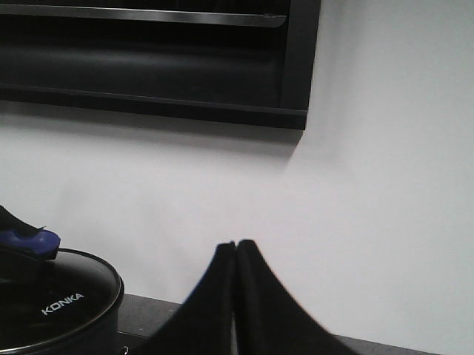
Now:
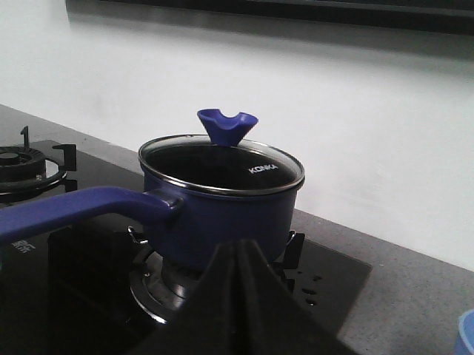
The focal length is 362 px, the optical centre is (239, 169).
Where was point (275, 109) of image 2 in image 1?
[112, 196]
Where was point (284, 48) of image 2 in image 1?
[113, 134]
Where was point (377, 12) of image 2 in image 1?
[190, 106]
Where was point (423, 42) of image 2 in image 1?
[238, 127]
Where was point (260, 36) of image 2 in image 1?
[85, 123]
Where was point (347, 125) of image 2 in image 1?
[186, 205]
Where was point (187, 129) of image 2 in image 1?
hidden
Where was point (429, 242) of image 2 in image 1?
hidden
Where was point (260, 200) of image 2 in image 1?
[60, 347]
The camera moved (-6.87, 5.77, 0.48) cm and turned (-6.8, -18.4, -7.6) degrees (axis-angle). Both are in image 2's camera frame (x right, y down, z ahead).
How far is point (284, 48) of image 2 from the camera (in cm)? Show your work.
Same point in image 1: (113, 134)
Lens distortion: small
Corrected for the turn = (113, 134) rotated by (6.8, 18.4, 7.6) degrees = (241, 84)
Shift in x = 241 - 284 = -43 px
Pixels from centre = 241 - 239 = 2 px
Depth = (focal length * move right - pixels from centre * move ahead) / shift = (362 * (-6.87) - 2 * 0.48) / (-43) = (-2486.94 - 0.96) / (-43) = -2487.9 / (-43) = 57.9 cm
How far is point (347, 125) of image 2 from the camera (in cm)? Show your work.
Same point in image 1: (186, 205)
Lens distortion: small
Corrected for the turn = (186, 205) rotated by (6.8, 18.4, 7.6) degrees = (302, 162)
Shift in x = 302 - 347 = -45 px
Pixels from centre = 302 - 239 = 63 px
Depth = (focal length * move right - pixels from centre * move ahead) / shift = (362 * (-6.87) - 63 * 0.48) / (-45) = (-2486.94 - 30.24) / (-45) = -2517.18 / (-45) = 55.9 cm
